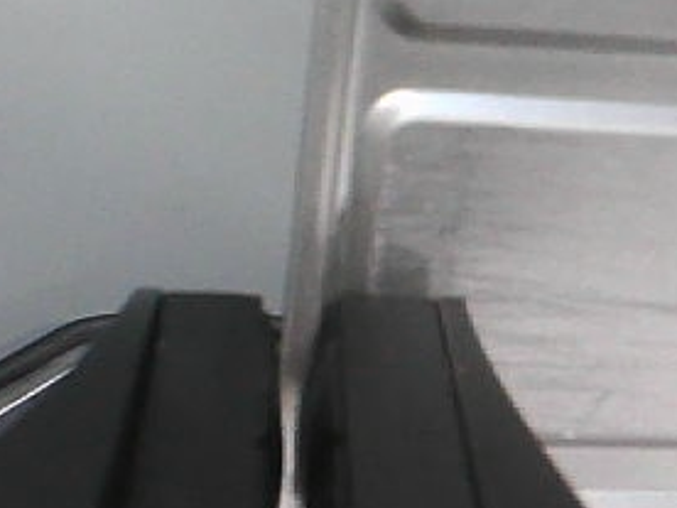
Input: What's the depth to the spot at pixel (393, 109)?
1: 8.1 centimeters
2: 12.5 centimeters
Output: 2: 12.5 centimeters
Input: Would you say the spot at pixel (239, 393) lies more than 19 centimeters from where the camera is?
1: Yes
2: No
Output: 2: No
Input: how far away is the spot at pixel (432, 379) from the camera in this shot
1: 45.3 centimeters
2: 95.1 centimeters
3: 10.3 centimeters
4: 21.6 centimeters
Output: 3: 10.3 centimeters
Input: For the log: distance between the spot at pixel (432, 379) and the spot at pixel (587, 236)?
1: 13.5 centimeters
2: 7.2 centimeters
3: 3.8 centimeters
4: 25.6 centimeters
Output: 3: 3.8 centimeters
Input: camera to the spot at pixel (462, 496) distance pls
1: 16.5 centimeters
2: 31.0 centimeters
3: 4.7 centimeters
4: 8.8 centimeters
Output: 4: 8.8 centimeters
